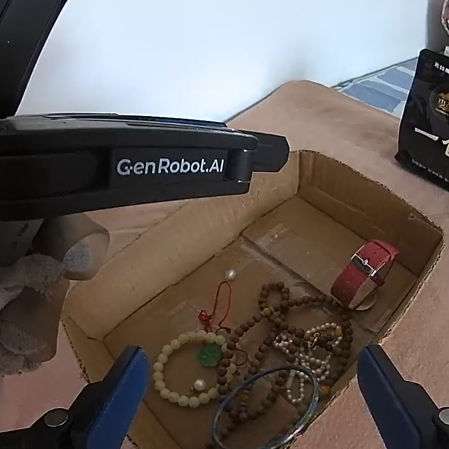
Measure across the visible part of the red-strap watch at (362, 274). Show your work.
Real span ≈ 5.4 cm
Edges: (345, 307), (381, 241)
Apparent span = √((381 - 345)² + (307 - 241)²) = 75 px
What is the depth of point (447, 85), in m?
0.290
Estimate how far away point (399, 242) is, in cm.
27.8
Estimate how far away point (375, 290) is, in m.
0.269
